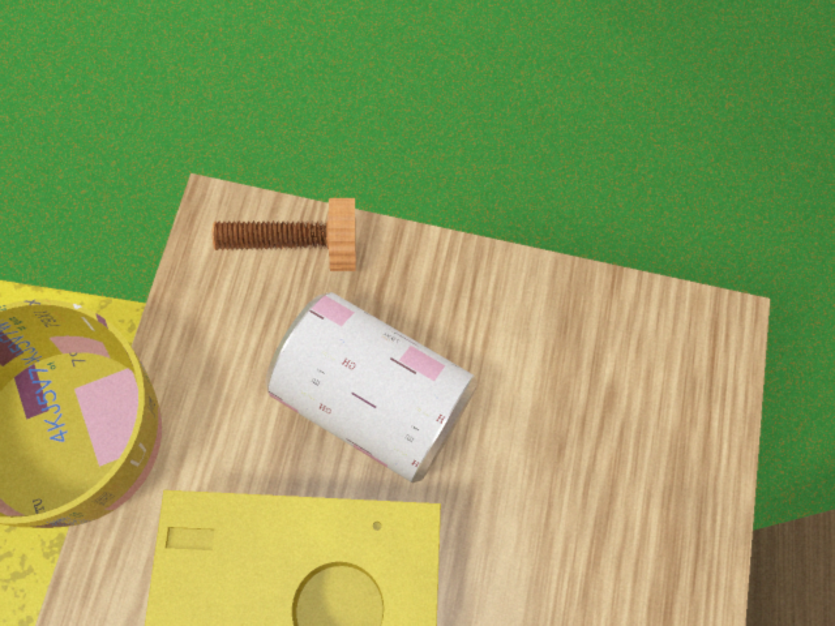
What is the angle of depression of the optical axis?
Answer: 70 deg.
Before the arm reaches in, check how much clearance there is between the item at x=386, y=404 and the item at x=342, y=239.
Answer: 26 mm.
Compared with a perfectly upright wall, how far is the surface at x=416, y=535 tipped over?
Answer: 90 deg.
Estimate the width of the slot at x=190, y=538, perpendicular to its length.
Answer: 11 mm.
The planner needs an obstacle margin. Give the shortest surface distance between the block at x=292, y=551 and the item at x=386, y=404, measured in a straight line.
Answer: 14 mm.
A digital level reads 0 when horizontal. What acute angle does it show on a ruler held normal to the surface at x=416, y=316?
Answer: 90 deg.
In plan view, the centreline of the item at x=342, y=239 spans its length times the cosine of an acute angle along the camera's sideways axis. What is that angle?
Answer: 2 deg.
